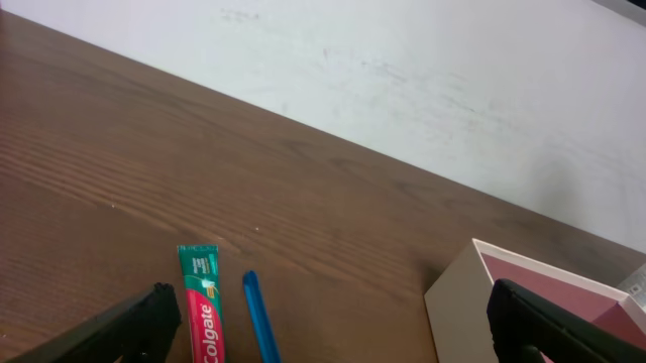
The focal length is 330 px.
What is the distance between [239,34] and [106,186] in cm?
34.2

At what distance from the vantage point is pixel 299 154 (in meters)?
0.515

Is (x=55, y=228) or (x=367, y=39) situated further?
(x=367, y=39)

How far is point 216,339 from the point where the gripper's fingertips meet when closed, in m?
0.171

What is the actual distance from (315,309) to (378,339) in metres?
0.063

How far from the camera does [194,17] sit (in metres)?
0.534

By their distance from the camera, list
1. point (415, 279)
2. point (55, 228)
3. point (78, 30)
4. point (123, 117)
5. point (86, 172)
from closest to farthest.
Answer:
1. point (55, 228)
2. point (86, 172)
3. point (415, 279)
4. point (123, 117)
5. point (78, 30)

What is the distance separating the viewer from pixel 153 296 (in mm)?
83

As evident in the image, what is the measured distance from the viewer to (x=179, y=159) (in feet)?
1.302

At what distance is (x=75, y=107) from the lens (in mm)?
404

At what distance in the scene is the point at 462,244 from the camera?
0.480 meters

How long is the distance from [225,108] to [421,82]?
1.108ft

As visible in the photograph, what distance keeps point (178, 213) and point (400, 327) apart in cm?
24.6

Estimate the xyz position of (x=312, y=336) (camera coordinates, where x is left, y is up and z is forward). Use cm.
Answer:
(1.1, -12.9, 27.4)

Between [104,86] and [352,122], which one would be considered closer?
[104,86]

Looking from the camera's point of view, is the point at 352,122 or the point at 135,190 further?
the point at 352,122

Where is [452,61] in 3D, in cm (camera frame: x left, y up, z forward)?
(-21.2, 20.4, 54.6)

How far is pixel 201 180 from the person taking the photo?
0.381 m

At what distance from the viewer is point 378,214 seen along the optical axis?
0.461 m

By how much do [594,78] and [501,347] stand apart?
650mm

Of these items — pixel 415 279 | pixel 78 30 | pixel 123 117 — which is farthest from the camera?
pixel 78 30

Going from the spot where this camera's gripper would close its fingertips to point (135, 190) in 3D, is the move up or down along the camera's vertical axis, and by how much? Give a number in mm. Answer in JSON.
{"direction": "up", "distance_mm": 26}

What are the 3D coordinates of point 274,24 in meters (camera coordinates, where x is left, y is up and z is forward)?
(0.085, 0.258, 0.533)

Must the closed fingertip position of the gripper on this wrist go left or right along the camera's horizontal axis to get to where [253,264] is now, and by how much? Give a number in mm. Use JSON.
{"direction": "left", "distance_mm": 67}

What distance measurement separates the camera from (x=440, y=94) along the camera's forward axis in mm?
575

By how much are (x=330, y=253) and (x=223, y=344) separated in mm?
157

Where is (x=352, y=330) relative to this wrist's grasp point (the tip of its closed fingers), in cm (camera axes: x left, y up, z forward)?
(-2.5, -9.9, 19.9)
